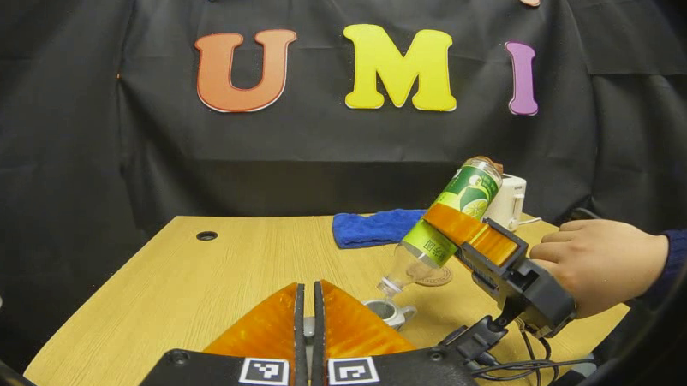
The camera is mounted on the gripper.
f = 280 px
Prompt: What's the camera depth reading for the teapot at column 388, row 311? Give it in centimeters.
Response: Approximately 29.5 cm

Prompt: Depth estimate for the surface at column 527, row 221, please. Give it in centimeters.
Response: Approximately 70.5 cm

Prompt: depth of the surface at column 128, row 32
Give it in centimeters.
Response: Approximately 54.2 cm

Prompt: Quick check: how far is the teapot at column 388, row 311 from the surface at column 289, row 204? Give it in centimeters.
Response: Approximately 53.2 cm

Prompt: How far away does the surface at column 377, row 187 sit from the point where this was shot? Give it in centimeters.
Response: Approximately 78.1 cm

Prompt: So how far is the surface at column 75, row 169 from the surface at column 271, row 86? Give it in centimeters.
Response: Approximately 63.4 cm

